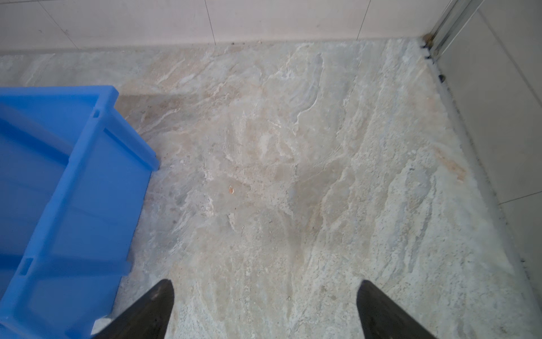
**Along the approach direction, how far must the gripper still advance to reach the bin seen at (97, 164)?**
0.121 meters

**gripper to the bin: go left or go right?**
left

